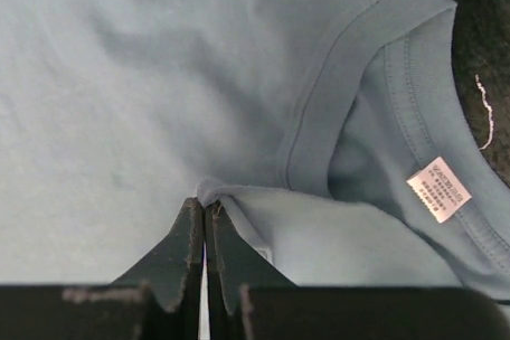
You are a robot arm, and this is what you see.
Prompt: open gripper how much for the white care label?
Response: 0.019 meters

